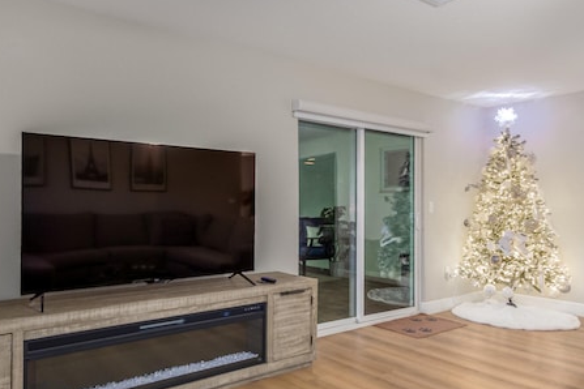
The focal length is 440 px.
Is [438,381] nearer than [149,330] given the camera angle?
No

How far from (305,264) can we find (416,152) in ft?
6.58

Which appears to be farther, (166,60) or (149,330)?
(166,60)

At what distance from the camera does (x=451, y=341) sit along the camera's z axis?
13.3ft

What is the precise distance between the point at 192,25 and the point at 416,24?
5.11 feet

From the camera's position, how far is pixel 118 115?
9.43 ft

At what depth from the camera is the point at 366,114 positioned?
4402mm

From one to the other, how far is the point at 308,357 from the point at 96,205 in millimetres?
1880

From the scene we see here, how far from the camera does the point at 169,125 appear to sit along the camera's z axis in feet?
10.2

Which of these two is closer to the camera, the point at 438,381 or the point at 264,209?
the point at 438,381

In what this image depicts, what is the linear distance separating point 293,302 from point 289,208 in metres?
0.96

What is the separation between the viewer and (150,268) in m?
2.66

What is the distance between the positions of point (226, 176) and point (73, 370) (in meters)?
1.51

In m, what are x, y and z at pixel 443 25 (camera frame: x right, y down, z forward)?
(1.04, -1.18, 3.17)

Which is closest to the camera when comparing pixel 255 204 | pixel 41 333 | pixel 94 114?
pixel 41 333

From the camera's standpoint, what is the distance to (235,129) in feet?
11.5

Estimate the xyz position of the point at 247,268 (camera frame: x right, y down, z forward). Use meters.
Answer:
(-0.33, 0.54, 3.17)

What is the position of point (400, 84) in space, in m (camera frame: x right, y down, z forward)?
(1.12, -1.15, 4.72)

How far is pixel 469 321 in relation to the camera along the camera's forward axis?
4769 millimetres

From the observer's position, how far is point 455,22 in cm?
313

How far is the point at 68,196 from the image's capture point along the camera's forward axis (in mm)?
2326

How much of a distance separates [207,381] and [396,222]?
2.97m

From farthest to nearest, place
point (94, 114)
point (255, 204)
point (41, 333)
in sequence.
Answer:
point (255, 204), point (94, 114), point (41, 333)
